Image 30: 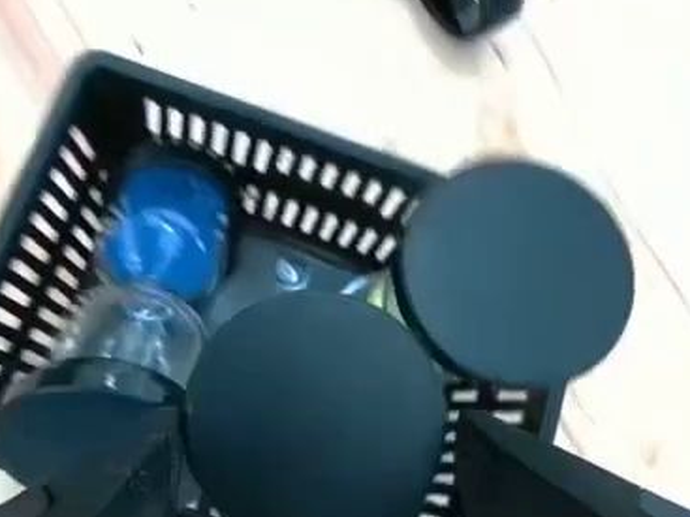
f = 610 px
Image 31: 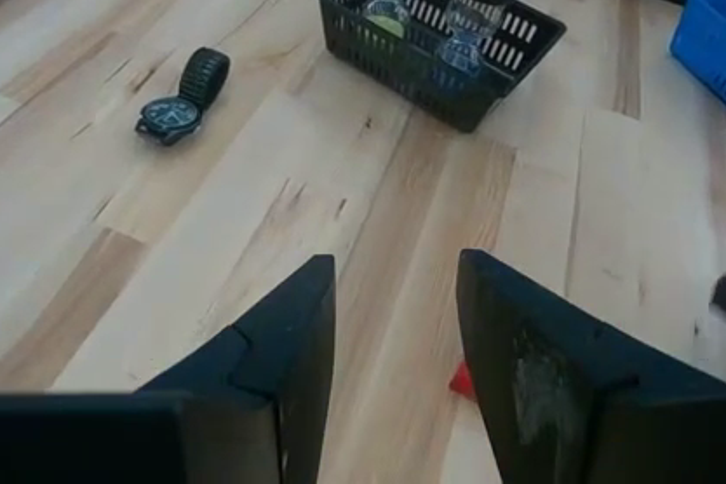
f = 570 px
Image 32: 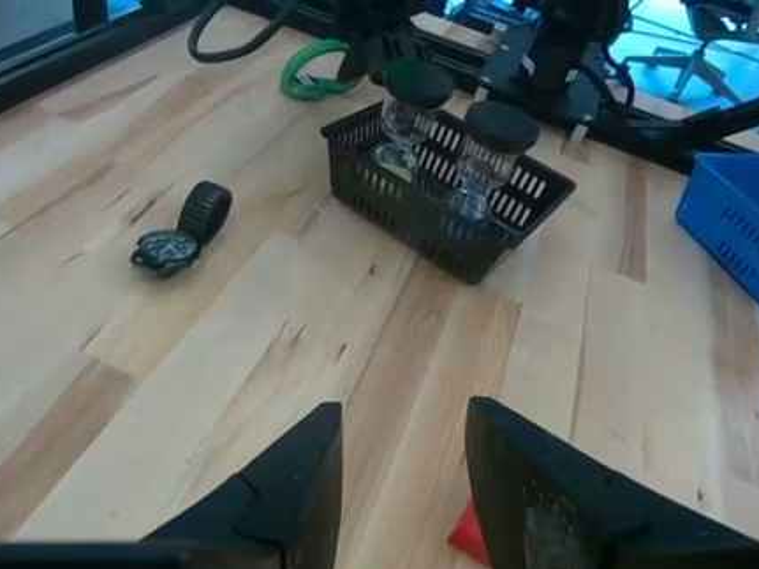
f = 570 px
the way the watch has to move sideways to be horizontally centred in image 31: right.
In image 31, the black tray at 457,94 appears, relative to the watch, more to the right.
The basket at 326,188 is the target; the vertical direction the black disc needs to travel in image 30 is up.
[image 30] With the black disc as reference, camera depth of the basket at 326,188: farther.
